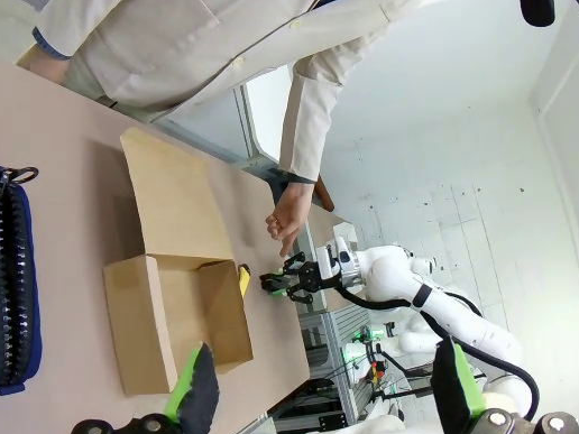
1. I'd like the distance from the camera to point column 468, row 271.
309.8 cm
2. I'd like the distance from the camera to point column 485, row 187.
309.0 cm
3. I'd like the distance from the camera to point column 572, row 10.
173.7 cm
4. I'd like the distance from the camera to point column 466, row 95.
284.5 cm
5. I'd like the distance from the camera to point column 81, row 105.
56.5 cm
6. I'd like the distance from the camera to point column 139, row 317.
49.5 cm
